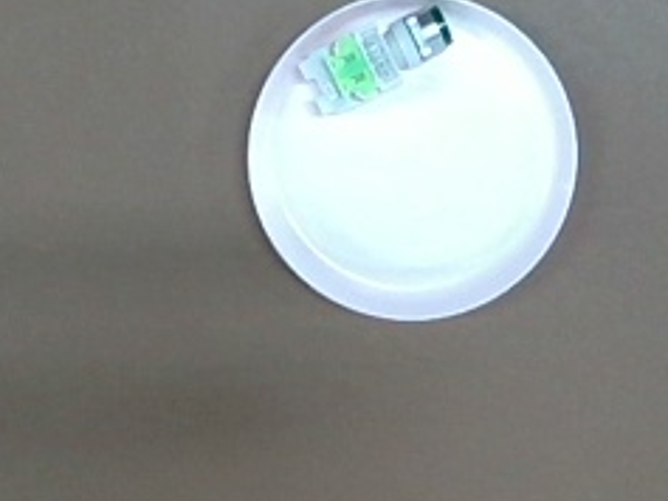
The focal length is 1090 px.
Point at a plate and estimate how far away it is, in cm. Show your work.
Pixel: (412, 204)
Endpoints: (249, 156), (576, 156)
Size in pixels = 576 - 249 = 327 px
Physical size: about 18.5 cm
Distance = focal length * physical size / size in pixels = 1090 * 18.5 / 327 = 61.7 cm
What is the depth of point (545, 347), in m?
0.648
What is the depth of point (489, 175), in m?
0.630
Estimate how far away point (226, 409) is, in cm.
65.6
